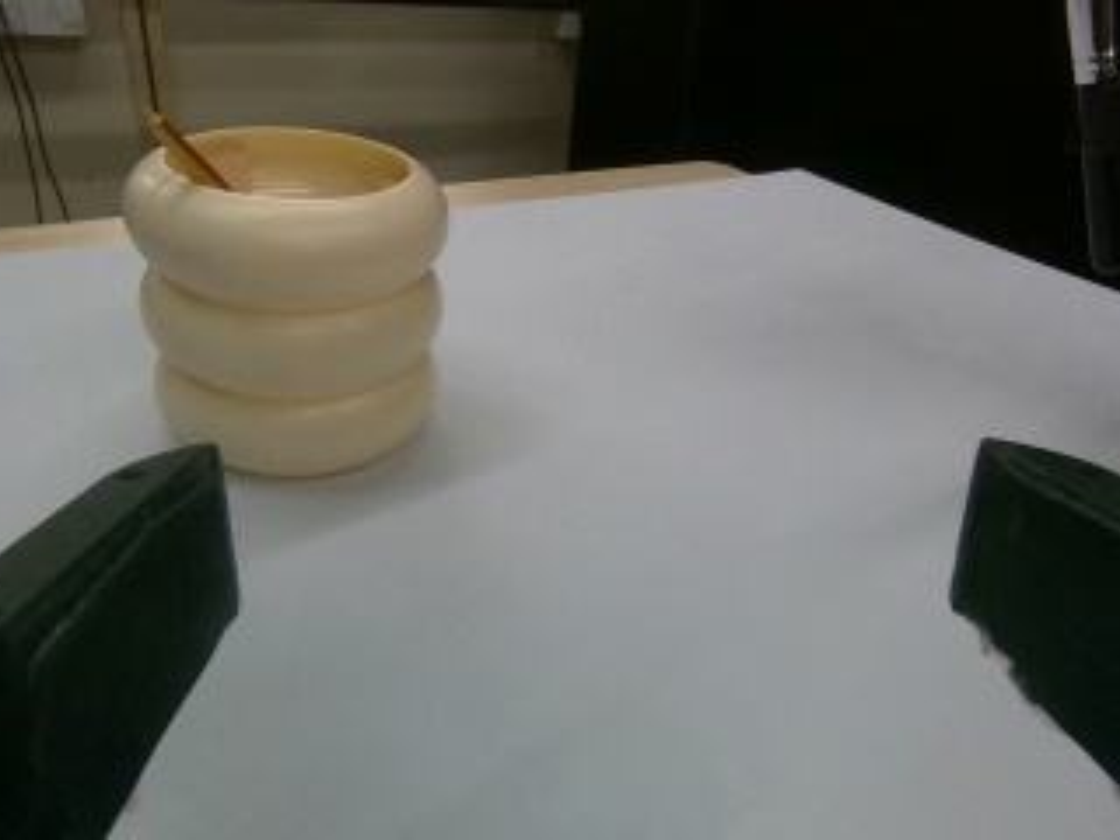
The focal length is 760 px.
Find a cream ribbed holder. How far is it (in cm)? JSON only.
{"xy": [288, 281], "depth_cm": 22.0}
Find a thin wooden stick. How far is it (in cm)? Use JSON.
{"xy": [194, 166], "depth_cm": 21.5}
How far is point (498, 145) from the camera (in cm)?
182.0
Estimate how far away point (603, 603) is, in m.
0.24
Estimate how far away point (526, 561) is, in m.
0.25
